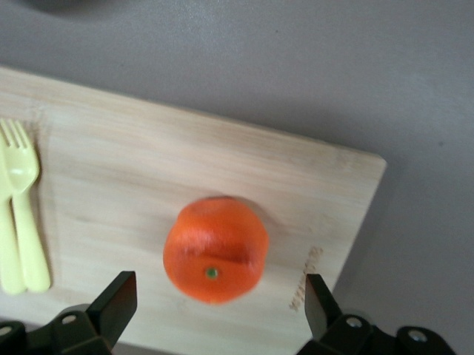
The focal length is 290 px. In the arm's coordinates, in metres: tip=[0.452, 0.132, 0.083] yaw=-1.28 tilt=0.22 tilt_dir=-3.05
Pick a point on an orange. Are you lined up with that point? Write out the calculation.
Orange: pixel (215, 249)
Spot straight below the gripper: (224, 267)
Error right in the picture ~ -0.005 m
Error up in the picture ~ 0.013 m
Picture right, in the arm's axes = (cos(yaw), sin(yaw)) = (cos(-1.28), sin(-1.28)) = (0.287, -0.958)
Picture up, in the arm's axes = (-sin(yaw), cos(yaw)) = (0.958, 0.287)
Move = error right * picture right + error up * picture up = -0.005 * (0.287, -0.958) + 0.013 * (0.958, 0.287) = (0.011, 0.009) m
Goal = tip + move = (0.452, 0.132) + (0.011, 0.009) = (0.463, 0.141) m
Distance to move = sqrt(0.011**2 + 0.009**2) = 0.014 m
Lined up (within 0.02 m)? 0.014 < 0.02, so yes
